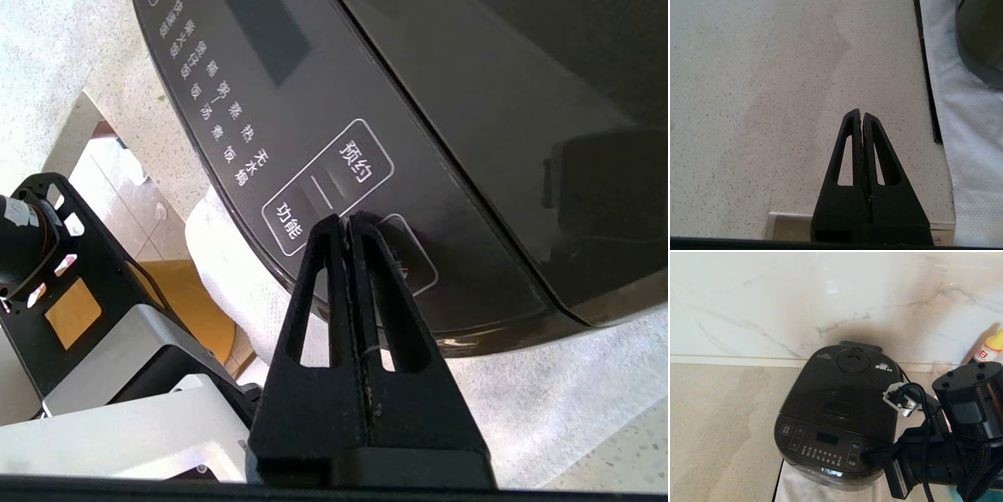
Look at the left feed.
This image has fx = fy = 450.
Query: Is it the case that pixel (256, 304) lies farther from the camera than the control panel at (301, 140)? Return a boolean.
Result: True
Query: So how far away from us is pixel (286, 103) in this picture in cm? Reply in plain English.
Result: It's about 13.7 cm away.
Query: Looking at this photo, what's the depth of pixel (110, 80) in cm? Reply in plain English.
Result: Depth: 46.8 cm.
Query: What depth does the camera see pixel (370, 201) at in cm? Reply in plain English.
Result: 12.2 cm, roughly.
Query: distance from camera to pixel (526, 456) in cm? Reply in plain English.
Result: Pixel (526, 456) sits about 29.0 cm away.
